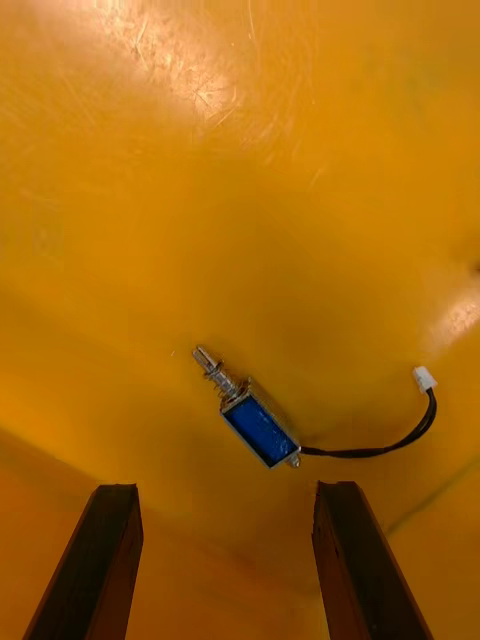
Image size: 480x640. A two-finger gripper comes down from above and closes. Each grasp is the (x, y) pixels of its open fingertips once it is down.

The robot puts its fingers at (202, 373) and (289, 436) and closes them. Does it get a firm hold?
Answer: No

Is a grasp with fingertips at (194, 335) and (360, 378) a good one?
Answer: No

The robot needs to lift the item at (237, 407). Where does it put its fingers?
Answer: [[210, 433], [287, 375]]

